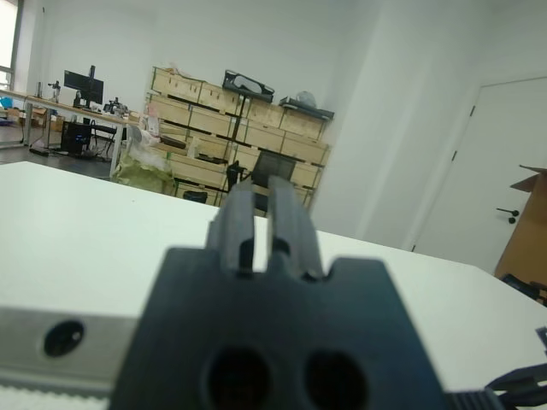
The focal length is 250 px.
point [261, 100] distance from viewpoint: 295 centimeters
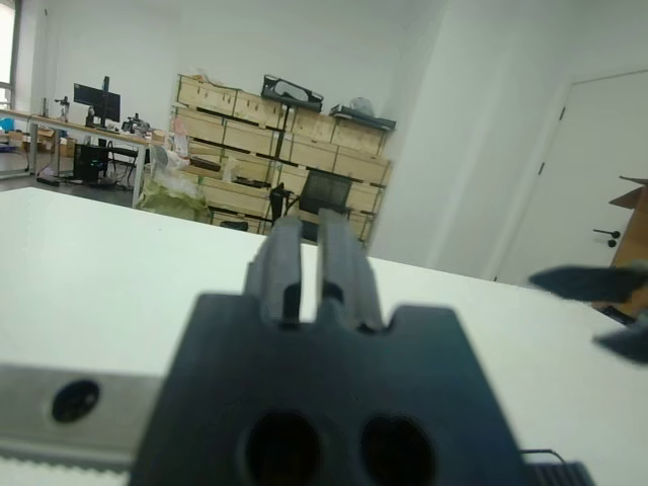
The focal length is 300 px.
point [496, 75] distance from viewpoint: 250 centimeters
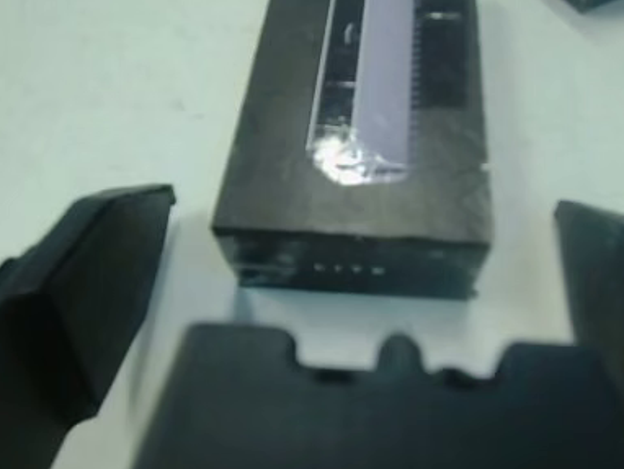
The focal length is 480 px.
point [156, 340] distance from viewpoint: 11 centimeters
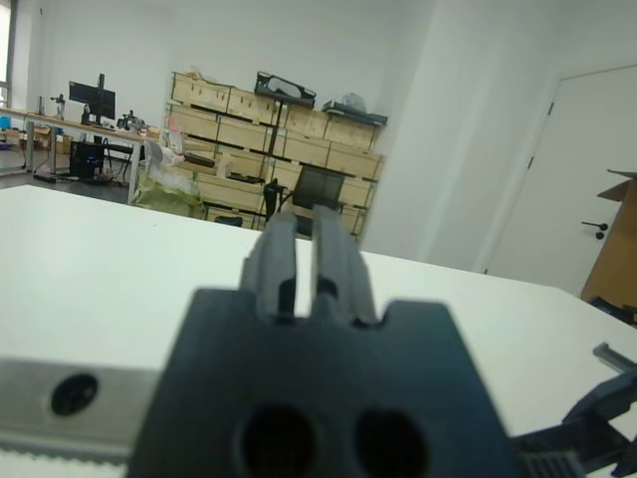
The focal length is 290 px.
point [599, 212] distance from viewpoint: 176 centimeters
